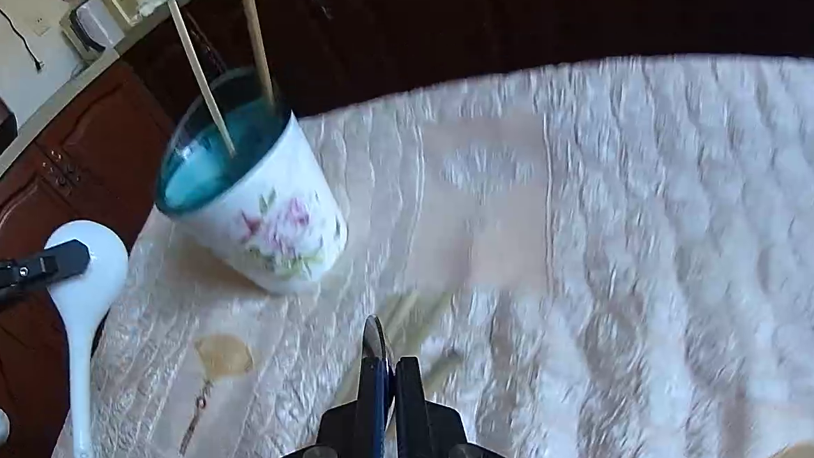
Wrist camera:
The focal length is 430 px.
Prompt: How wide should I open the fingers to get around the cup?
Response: approximately 10.0 cm

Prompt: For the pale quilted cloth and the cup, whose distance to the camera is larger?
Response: the cup

